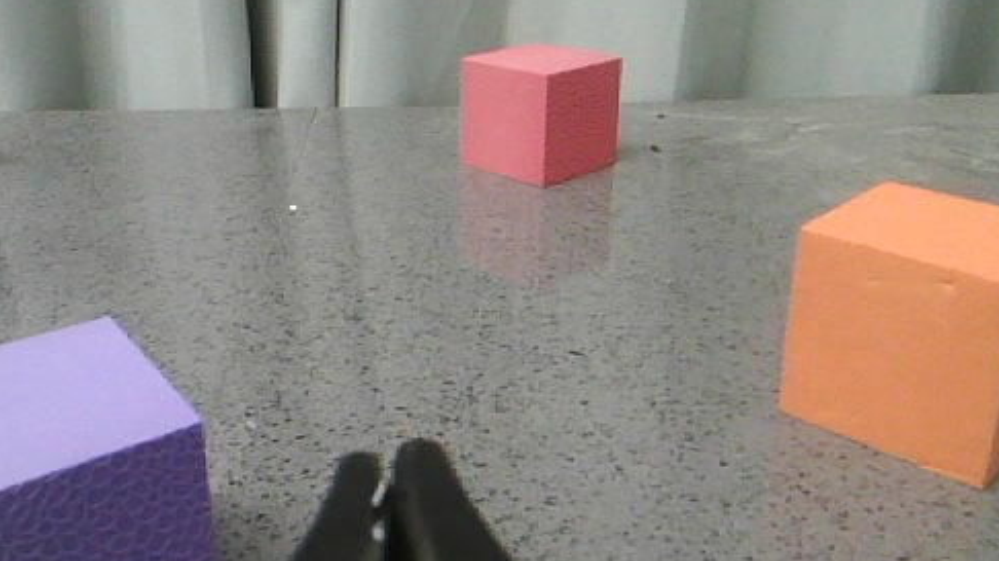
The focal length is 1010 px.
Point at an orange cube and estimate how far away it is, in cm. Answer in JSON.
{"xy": [909, 325], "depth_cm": 28.1}
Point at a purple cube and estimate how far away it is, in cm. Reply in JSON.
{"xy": [38, 525], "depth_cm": 19.5}
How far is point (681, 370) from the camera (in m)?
0.345
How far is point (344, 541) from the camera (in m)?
0.091
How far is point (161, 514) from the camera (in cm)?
21.0
